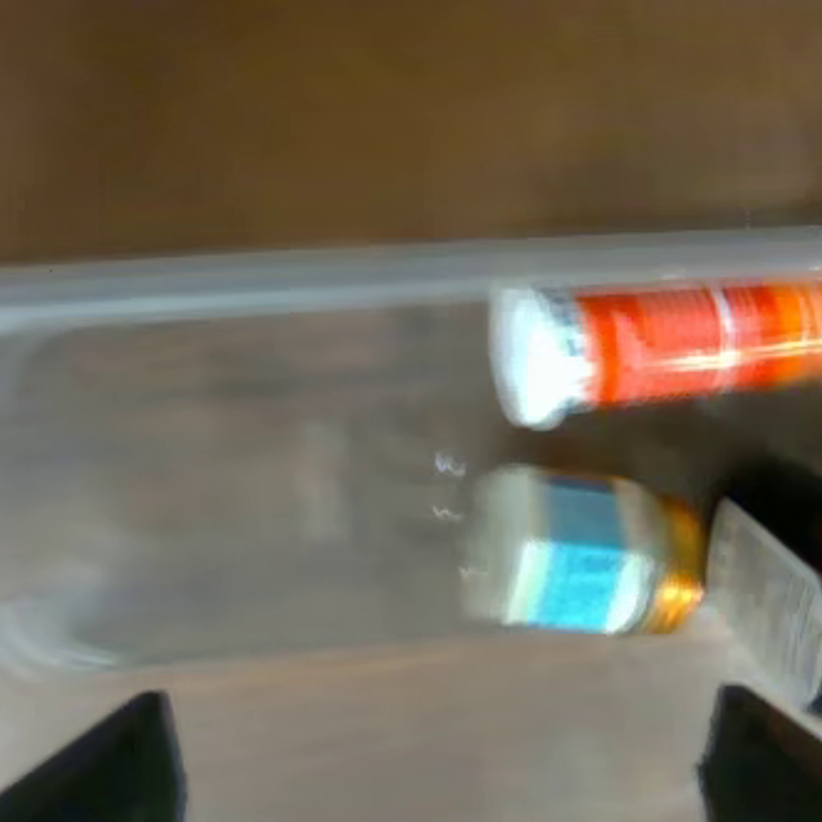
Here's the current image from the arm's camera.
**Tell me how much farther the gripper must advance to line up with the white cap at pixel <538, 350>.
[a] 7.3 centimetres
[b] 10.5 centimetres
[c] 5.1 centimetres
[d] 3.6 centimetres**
[b] 10.5 centimetres

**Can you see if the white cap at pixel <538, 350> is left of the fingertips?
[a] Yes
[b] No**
[b] No

